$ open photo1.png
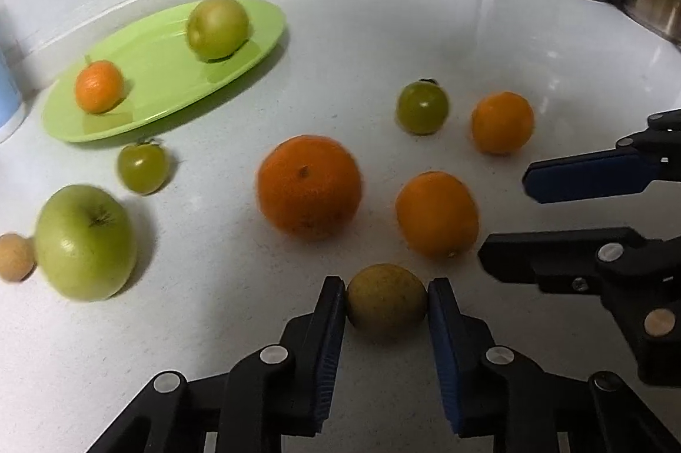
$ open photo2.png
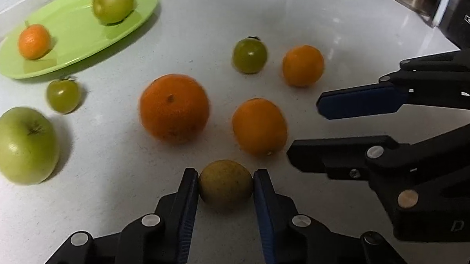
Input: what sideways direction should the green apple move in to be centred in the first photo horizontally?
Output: right
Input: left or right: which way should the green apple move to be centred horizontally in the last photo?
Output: right
